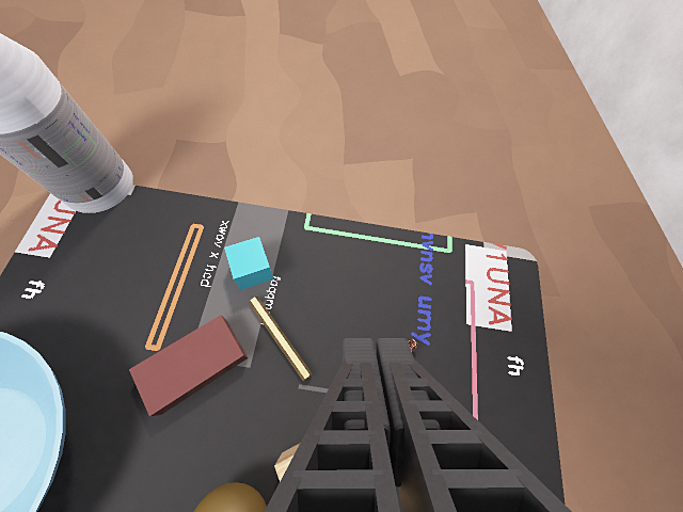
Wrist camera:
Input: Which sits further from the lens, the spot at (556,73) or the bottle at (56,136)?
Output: The spot at (556,73).
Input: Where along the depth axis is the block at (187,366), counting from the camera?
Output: 208mm.
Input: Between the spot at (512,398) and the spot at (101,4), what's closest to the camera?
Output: The spot at (512,398).
